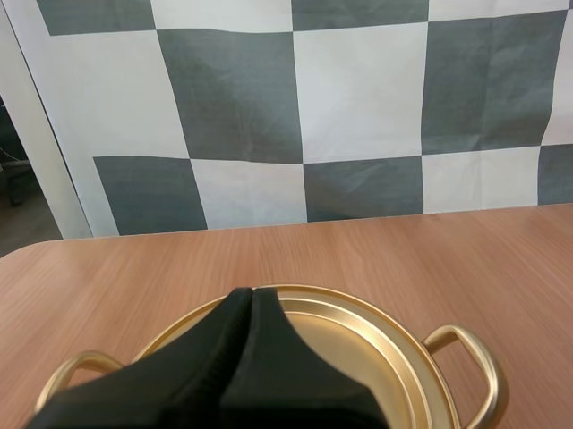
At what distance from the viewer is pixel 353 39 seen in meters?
0.41

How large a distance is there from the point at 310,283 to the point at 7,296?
0.32m

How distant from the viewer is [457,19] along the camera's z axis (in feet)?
1.31

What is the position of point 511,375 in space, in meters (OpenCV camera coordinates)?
(0.159, 0.118, 0.250)

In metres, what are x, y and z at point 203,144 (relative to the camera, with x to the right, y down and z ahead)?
(-0.116, -0.091, 0.454)

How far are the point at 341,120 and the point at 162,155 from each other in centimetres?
24.6

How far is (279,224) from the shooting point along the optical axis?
1.618ft

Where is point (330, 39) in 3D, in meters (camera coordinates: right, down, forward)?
(0.045, -0.206, 0.408)

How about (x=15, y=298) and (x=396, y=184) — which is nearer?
(x=15, y=298)

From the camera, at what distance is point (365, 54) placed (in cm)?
41.3

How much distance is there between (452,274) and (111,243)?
408 mm

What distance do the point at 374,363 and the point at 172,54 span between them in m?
0.39

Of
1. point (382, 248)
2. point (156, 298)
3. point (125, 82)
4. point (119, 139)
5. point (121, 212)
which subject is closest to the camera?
point (156, 298)

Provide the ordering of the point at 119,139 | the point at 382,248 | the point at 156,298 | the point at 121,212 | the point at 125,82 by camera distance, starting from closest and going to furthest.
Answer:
1. the point at 156,298
2. the point at 382,248
3. the point at 125,82
4. the point at 119,139
5. the point at 121,212

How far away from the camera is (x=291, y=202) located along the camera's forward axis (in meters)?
0.47

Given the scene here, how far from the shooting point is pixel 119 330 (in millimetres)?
315

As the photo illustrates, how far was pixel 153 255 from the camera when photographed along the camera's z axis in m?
0.42

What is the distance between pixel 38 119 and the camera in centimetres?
46.8

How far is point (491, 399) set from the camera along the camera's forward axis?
14.5 cm

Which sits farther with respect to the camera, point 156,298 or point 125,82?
point 125,82

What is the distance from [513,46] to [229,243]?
1.358 ft

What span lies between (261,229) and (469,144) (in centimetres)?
29.2
